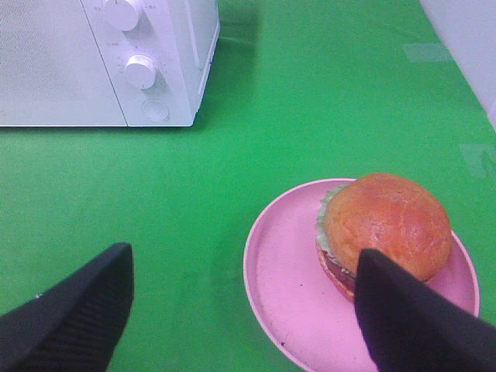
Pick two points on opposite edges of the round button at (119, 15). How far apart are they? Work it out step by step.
Physical size ~ 3.8 cm
Edge pixels: (104, 15), (140, 15)
Size in pixels = 140 - 104 = 36 px
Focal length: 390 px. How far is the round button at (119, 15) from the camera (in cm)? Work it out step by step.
Distance from the camera = focal length * physical size / size in pixels = 390 * 3.8 / 36 = 41.2 cm
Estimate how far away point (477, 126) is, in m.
0.516
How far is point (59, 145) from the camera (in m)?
0.540
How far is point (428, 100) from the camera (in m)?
0.556
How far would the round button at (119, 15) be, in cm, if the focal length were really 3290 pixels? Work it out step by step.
Distance from the camera = focal length * physical size / size in pixels = 3290 * 3.8 / 36 = 347.3 cm
